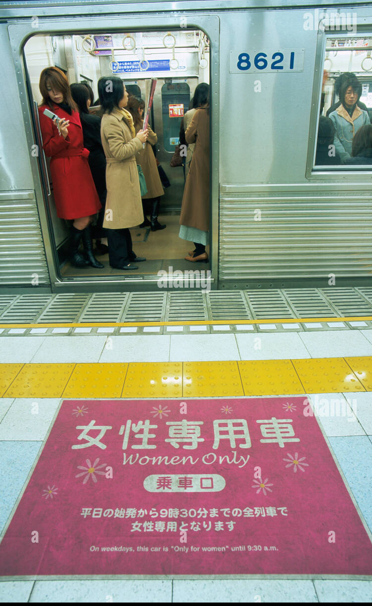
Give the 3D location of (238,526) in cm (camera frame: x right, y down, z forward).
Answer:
(25, 108, 209)

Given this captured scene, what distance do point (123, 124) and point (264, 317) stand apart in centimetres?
242

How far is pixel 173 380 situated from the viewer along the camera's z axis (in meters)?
3.18

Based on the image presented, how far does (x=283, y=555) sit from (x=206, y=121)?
390 cm

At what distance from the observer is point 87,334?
3892 millimetres

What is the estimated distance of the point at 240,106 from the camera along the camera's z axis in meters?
4.00

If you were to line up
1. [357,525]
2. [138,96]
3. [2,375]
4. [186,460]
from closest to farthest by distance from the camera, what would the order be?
[357,525] → [186,460] → [2,375] → [138,96]

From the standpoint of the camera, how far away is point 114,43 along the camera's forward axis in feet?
22.9

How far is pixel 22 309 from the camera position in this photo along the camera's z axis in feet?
14.5

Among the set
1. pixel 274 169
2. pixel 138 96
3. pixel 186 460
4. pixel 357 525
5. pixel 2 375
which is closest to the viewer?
pixel 357 525

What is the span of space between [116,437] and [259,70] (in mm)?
3372

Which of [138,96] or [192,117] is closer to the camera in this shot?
[192,117]

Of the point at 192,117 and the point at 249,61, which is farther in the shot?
the point at 192,117

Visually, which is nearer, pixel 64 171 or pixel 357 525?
pixel 357 525

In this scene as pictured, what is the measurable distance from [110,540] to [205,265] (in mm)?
3555

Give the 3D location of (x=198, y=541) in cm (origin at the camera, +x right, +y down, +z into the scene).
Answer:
(6, 112, 203)

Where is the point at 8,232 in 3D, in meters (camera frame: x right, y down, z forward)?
(-1.86, -0.73, 4.49)

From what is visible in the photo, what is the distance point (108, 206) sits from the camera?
15.5 ft

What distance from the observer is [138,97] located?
677 cm

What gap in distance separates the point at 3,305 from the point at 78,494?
2.79 metres

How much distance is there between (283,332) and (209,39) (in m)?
2.67

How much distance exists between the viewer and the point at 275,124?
407cm

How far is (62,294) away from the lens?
4.74m
